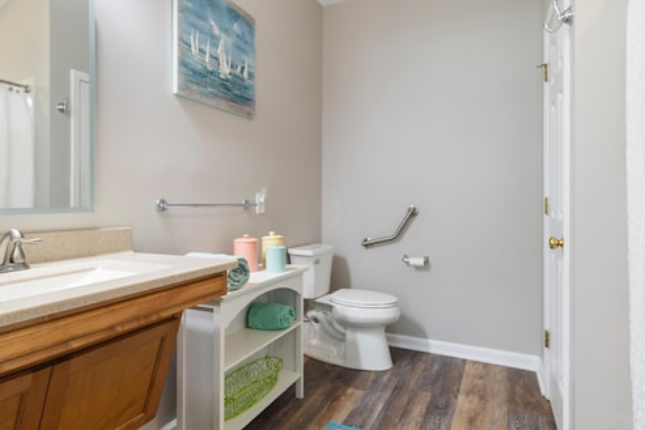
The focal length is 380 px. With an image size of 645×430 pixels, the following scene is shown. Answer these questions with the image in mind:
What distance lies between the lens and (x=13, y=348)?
716 mm

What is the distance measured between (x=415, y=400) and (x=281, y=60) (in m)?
2.20

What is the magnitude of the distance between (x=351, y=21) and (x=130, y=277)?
8.65ft

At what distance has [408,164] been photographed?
271cm

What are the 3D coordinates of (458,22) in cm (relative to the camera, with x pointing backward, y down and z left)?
(-251, -131, -93)

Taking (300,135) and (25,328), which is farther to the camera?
(300,135)

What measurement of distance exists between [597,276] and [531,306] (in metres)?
1.28

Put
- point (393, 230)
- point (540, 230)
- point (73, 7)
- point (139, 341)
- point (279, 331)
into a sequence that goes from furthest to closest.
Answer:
point (393, 230) → point (540, 230) → point (279, 331) → point (73, 7) → point (139, 341)

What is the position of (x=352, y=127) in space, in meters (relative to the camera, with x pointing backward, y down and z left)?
(-2.90, -0.68, -0.24)

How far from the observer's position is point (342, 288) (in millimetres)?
2960

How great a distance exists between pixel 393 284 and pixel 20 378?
2286mm

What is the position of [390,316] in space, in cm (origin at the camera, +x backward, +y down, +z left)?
(-233, 62, -42)

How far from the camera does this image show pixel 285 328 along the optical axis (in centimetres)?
194

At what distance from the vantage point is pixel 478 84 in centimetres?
247

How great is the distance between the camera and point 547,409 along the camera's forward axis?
194 cm

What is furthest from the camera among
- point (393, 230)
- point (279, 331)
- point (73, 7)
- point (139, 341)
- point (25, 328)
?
point (393, 230)

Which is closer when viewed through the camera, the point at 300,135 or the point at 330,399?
the point at 330,399

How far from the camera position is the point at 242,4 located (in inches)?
82.6

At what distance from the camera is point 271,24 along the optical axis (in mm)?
2366

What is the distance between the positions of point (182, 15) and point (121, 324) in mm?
1388

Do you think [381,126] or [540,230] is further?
[381,126]

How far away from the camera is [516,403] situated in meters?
2.00

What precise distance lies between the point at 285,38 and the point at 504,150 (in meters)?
1.63
